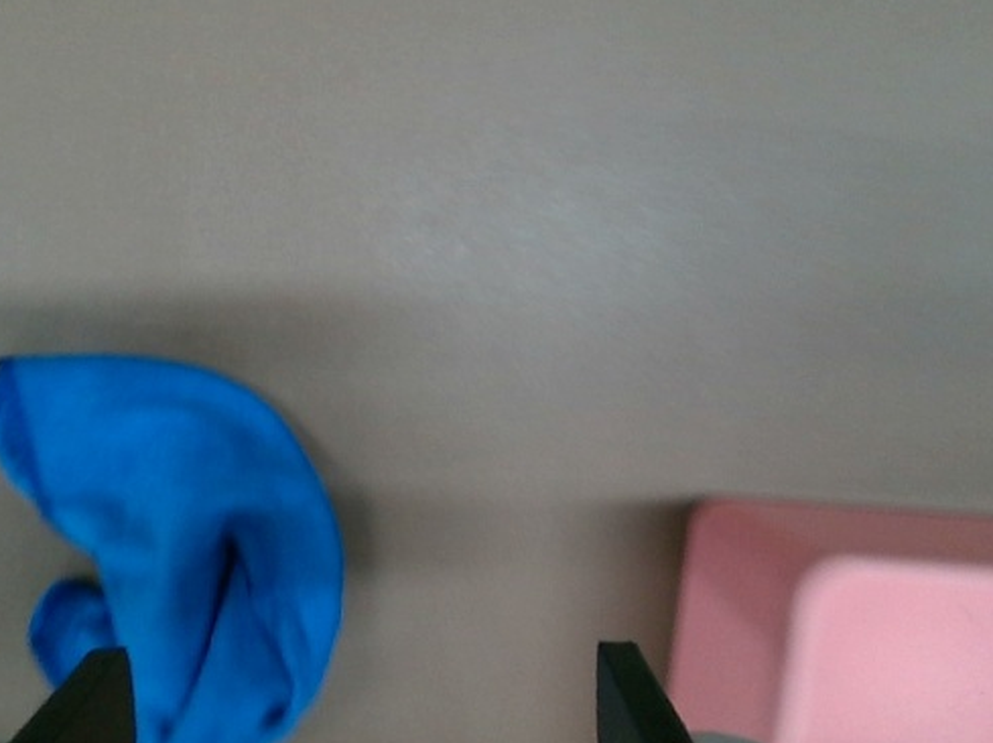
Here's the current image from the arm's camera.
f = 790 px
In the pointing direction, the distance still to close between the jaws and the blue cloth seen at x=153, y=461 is 12.9 cm.
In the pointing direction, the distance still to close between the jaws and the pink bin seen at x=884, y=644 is 11.7 cm.
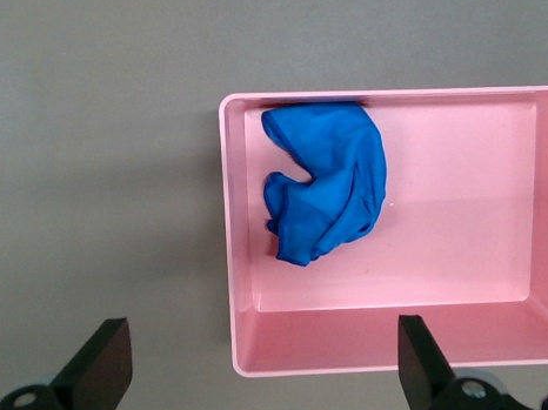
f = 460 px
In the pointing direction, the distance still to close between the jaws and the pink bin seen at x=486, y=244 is 30.9 cm.
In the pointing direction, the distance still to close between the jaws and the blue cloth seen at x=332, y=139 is 27.7 cm.
